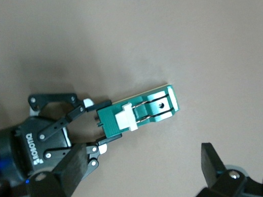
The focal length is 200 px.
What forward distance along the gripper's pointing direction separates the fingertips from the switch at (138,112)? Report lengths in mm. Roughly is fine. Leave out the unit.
131
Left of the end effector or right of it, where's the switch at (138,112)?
left
